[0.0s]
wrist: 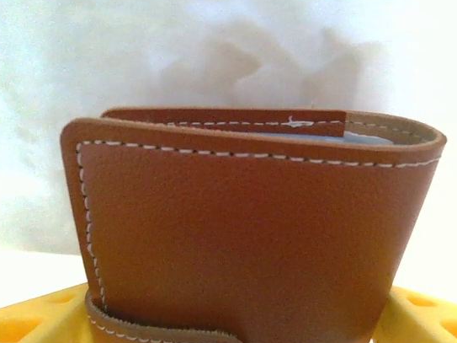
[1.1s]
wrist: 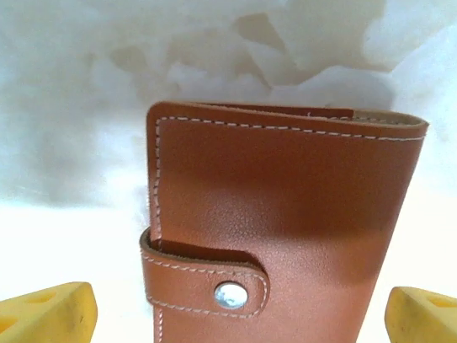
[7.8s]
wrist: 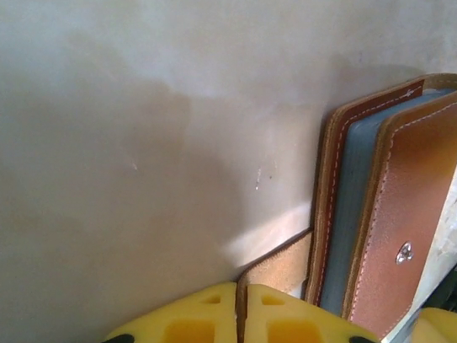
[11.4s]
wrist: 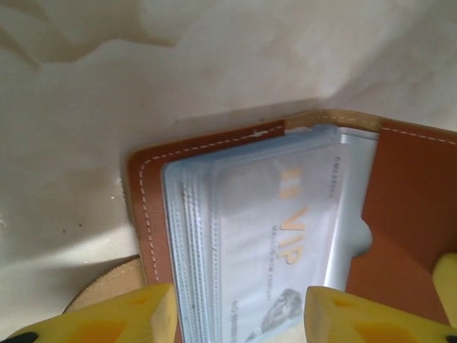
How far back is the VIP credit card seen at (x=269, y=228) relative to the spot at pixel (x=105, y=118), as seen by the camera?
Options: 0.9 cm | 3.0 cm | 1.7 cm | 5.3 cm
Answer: 3.0 cm
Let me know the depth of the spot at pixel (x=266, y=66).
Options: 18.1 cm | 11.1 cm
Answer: 11.1 cm
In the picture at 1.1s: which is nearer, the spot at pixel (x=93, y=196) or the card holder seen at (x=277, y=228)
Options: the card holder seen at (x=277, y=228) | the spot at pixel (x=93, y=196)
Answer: the card holder seen at (x=277, y=228)
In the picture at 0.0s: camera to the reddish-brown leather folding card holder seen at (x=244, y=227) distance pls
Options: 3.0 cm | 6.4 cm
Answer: 6.4 cm
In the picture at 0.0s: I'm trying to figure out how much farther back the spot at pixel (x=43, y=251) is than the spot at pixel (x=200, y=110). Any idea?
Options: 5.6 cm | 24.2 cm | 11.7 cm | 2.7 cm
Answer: 2.7 cm
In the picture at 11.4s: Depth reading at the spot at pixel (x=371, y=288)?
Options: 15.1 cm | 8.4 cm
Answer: 15.1 cm
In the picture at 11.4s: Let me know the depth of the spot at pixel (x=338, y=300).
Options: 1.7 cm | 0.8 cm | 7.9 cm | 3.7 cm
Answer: 7.9 cm
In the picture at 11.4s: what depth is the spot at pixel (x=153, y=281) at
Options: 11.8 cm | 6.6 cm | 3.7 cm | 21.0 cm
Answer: 11.8 cm
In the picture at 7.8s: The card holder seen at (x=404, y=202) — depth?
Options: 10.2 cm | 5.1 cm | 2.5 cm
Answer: 10.2 cm
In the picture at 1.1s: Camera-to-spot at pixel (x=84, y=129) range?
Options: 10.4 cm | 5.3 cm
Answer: 10.4 cm
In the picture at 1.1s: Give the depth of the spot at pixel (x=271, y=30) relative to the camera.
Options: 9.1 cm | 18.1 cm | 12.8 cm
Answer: 9.1 cm
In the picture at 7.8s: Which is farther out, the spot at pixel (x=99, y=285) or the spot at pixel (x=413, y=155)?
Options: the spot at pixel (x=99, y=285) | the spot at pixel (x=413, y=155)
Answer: the spot at pixel (x=413, y=155)
